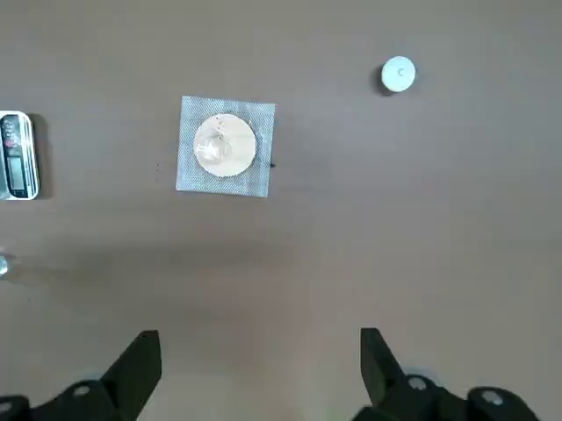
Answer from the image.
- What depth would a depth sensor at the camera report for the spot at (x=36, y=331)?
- 646 millimeters.
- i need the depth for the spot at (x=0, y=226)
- 614 millimeters.
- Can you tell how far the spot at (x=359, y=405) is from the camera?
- 657 millimeters.
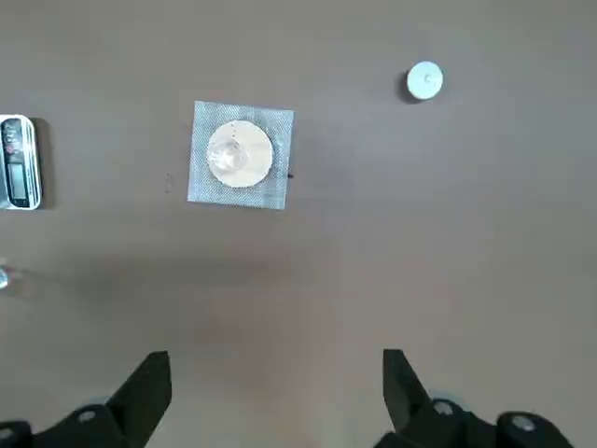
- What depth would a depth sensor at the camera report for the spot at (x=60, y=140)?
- 585 millimeters.
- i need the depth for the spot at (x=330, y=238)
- 601 millimeters.
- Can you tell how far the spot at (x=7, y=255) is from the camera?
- 618 millimeters.
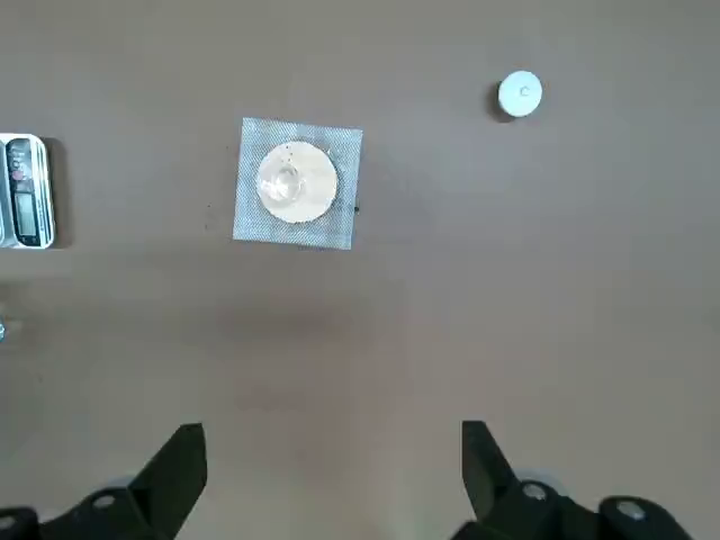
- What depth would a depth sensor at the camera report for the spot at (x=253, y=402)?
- 634 millimeters.
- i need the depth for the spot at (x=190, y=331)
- 618 millimeters.
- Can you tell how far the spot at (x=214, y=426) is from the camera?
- 642 millimeters.
